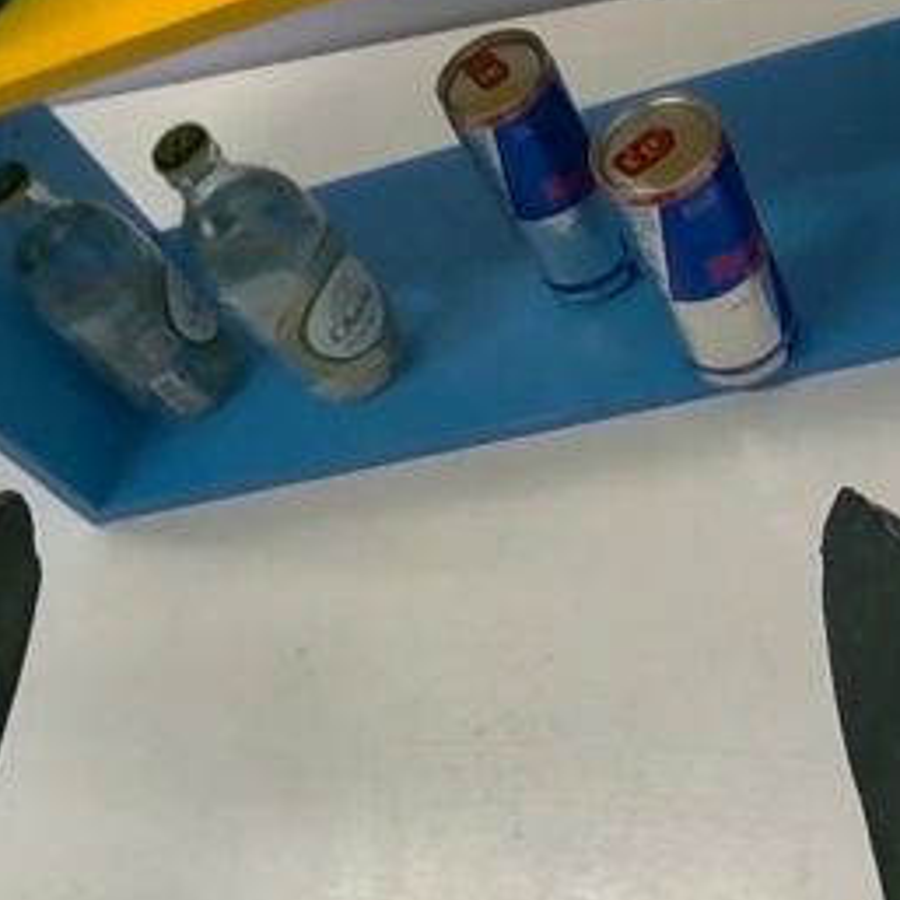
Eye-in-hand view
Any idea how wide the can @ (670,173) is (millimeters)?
46

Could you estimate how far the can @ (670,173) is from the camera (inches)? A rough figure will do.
20

